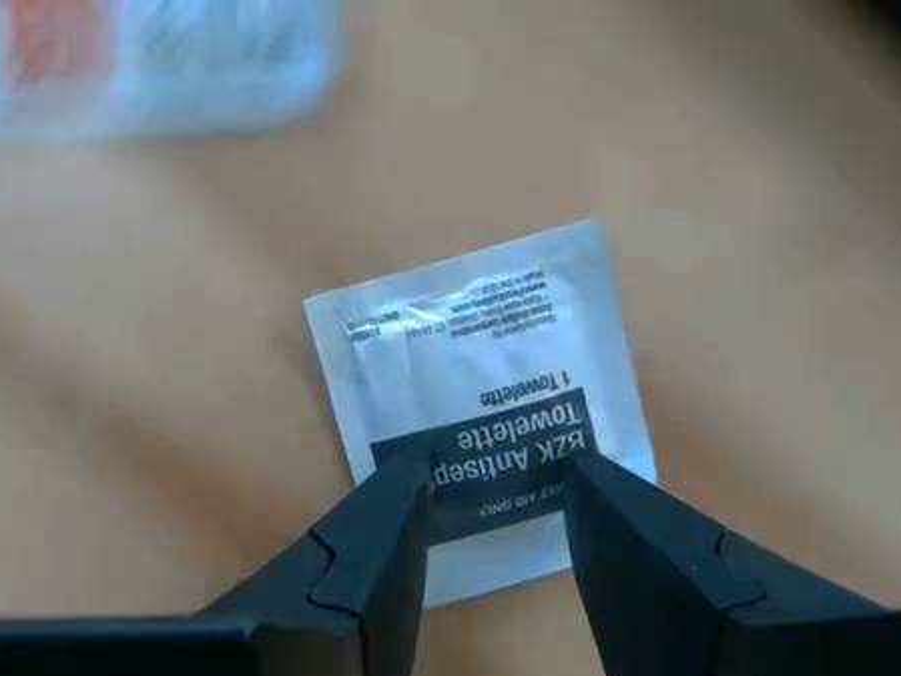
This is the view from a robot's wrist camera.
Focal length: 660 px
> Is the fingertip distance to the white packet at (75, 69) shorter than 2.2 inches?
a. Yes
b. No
b
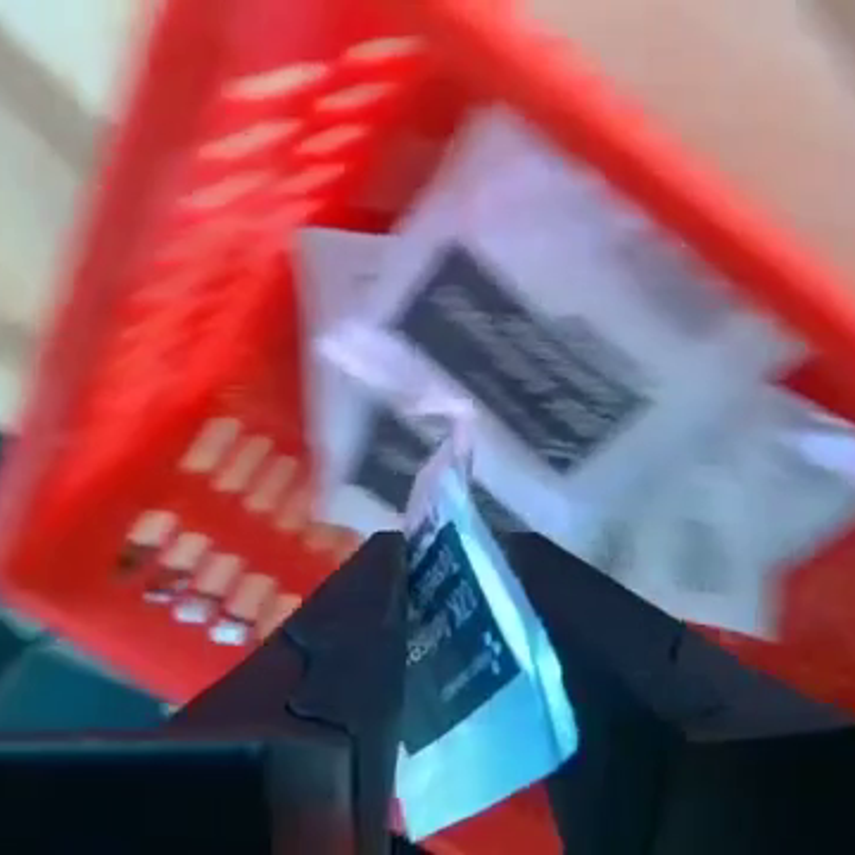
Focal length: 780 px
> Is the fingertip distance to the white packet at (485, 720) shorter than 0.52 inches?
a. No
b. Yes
a
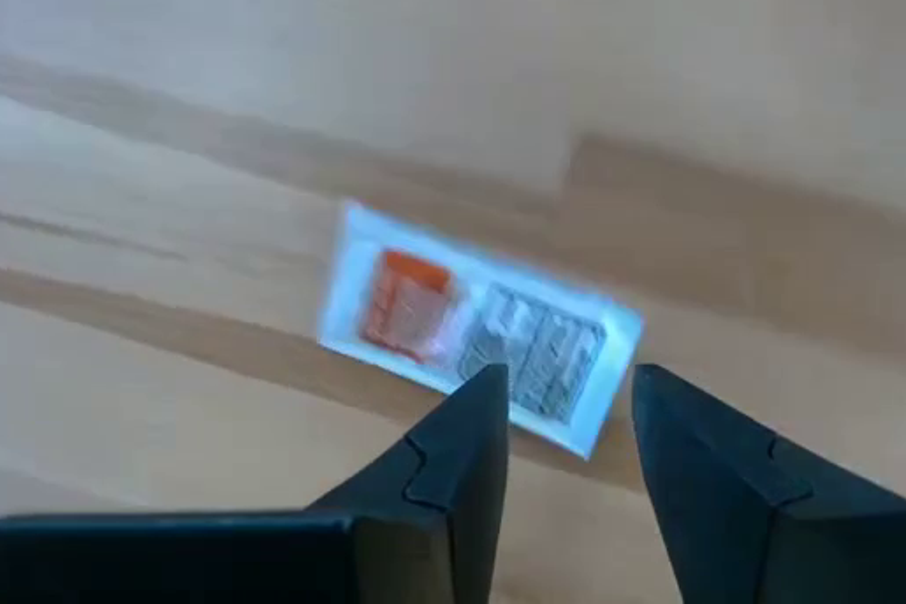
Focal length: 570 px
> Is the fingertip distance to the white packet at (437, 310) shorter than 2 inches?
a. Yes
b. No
a
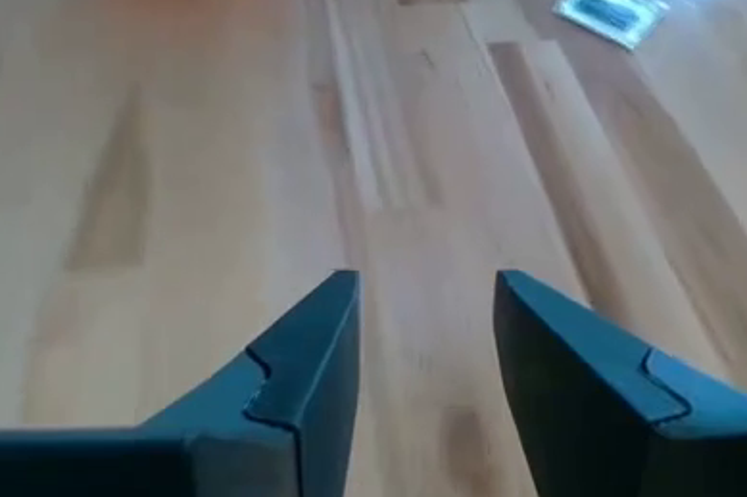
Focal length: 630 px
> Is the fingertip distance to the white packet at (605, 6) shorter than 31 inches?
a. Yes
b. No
a
